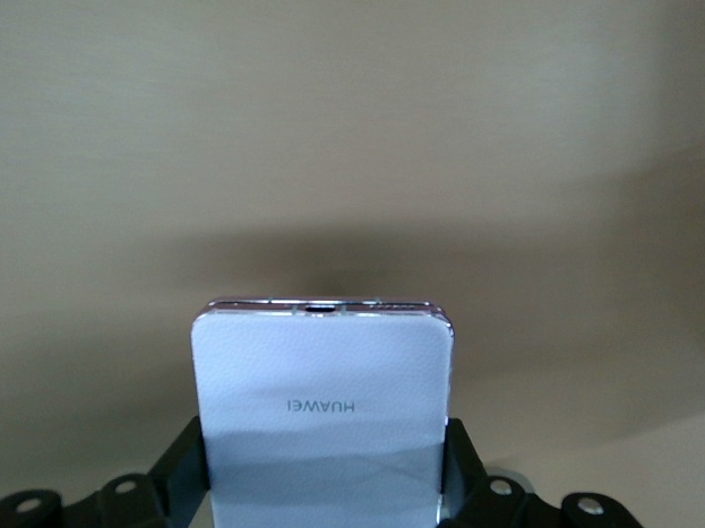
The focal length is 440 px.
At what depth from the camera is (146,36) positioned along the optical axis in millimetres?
212

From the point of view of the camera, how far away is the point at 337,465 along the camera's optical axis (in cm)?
13.5

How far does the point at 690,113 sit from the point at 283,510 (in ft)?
1.131

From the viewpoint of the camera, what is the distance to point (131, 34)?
21.1 centimetres

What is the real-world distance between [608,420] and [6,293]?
405mm

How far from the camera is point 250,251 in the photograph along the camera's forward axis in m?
0.246

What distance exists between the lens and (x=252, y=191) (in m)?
0.239

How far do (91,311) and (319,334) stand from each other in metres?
0.170

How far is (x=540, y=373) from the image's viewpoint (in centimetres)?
31.0

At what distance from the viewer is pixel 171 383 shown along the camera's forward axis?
0.822 feet

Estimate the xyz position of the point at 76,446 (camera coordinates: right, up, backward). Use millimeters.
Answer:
(-156, -103, -245)

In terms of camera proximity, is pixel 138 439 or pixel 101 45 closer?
pixel 101 45

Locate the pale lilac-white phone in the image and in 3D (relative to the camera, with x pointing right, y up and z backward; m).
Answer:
[323,378], at (-0.009, -0.033, -0.127)

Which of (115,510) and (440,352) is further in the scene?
(440,352)

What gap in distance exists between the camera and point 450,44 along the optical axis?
0.247m

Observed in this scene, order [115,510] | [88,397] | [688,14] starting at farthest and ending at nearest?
[688,14] > [88,397] > [115,510]

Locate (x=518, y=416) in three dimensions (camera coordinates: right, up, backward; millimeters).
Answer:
(120, -110, -313)

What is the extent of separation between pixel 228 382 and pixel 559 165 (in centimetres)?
24.7
